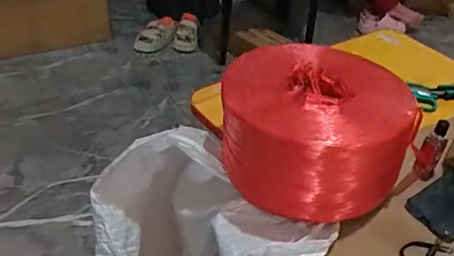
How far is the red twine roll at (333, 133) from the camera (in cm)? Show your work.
Opposite edges: (222, 117), (422, 117)
Physical size ≈ 28.5 cm
Size in pixels = 422 − 222 = 200 px
Focal length ≈ 460 px
Depth = focal length × physical size ÷ size in pixels = 460 × 28.5 ÷ 200 = 65.5 cm
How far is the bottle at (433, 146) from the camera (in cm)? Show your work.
Opposite edges: (446, 119), (419, 178)
Physical size ≈ 9.5 cm
Size in pixels = √((446 − 419)² + (178 − 119)²) = 65 px
Depth = focal length × physical size ÷ size in pixels = 460 × 9.5 ÷ 65 = 67.2 cm
